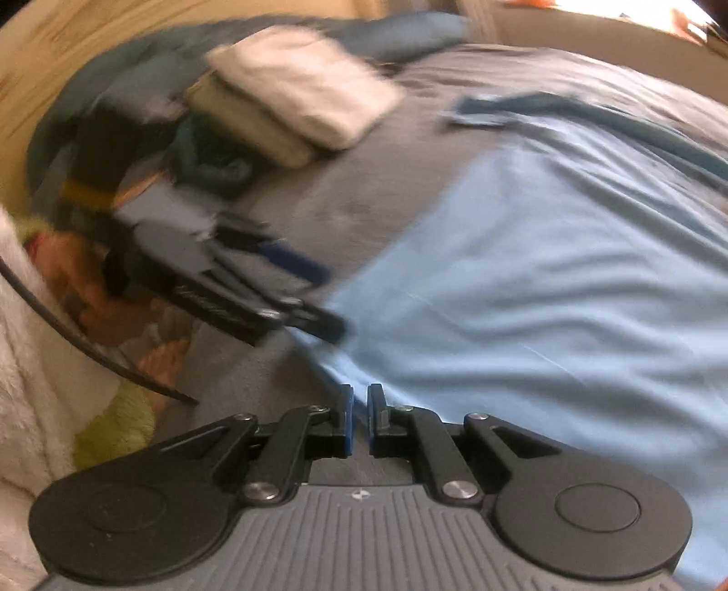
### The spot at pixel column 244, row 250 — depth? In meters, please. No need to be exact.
Roughly 0.24 m

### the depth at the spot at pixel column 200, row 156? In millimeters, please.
Roughly 365 mm

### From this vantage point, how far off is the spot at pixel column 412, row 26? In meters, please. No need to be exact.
Roughly 0.68 m

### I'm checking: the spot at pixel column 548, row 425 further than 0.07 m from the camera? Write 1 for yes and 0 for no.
1

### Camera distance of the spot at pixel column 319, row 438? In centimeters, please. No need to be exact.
Roughly 9 cm

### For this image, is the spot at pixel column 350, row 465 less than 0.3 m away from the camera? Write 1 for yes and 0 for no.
1

